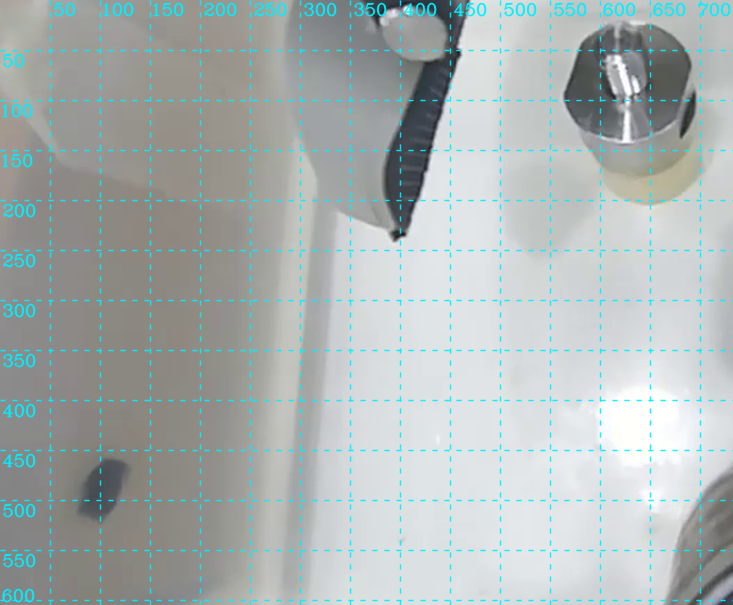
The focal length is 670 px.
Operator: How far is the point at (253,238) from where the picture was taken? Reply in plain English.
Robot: The point at (253,238) sits 6.8 in from the camera.
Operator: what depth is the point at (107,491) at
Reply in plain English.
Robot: The camera is separated from the point at (107,491) by 5.5 in.
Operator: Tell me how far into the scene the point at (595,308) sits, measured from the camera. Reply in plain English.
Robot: The estimated depth of the point at (595,308) from the camera is 6.0 in.
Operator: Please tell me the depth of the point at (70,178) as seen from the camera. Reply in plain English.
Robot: Looking through the camera, the point at (70,178) is about 5.1 in away.
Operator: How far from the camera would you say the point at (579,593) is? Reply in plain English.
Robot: Relative to the camera, the point at (579,593) sits at a depth of 5.9 in.
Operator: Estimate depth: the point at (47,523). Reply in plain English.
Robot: The camera's distance to the point at (47,523) comes out to 5.1 in.
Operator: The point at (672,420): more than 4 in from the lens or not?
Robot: Yes.
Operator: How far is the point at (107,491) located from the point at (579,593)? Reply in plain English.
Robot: Straight-line distance, the point at (107,491) to the point at (579,593): 3.7 in.
